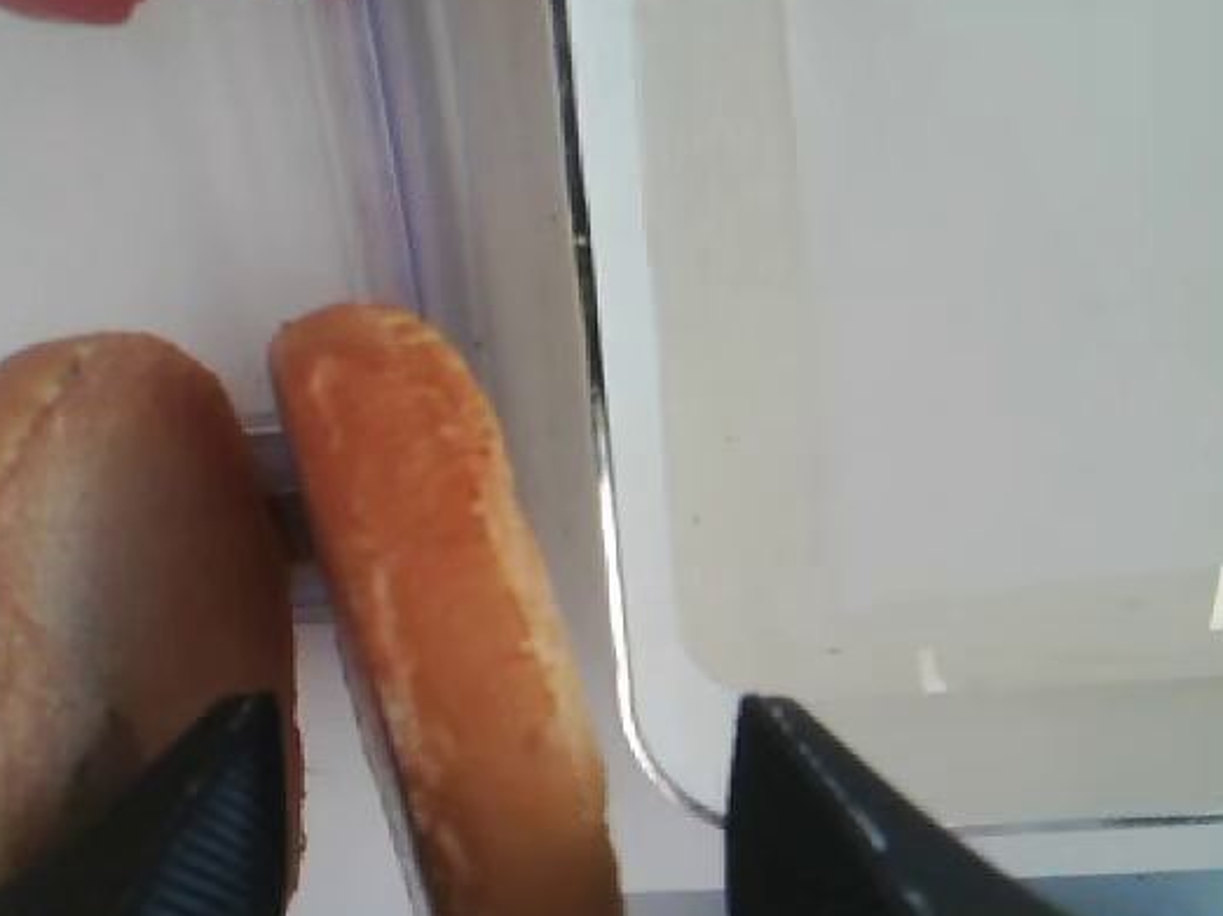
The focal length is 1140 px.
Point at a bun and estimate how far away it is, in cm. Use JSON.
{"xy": [432, 558], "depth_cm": 9.9}
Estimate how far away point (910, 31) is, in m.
0.16
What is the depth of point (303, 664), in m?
0.20
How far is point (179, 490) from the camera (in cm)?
13.6
